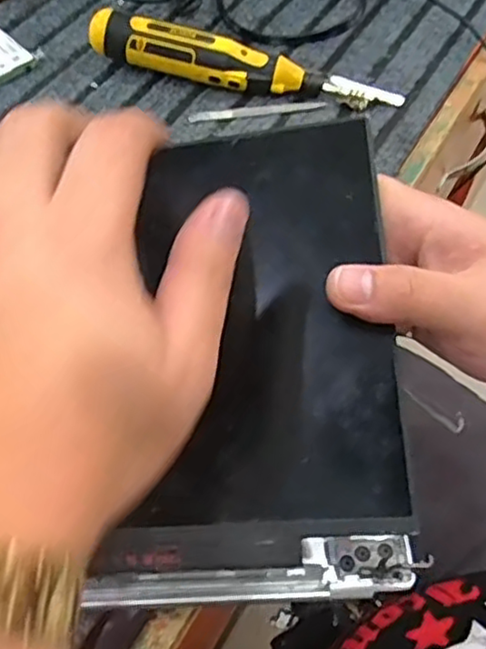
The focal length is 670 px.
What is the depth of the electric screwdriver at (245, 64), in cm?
49.3
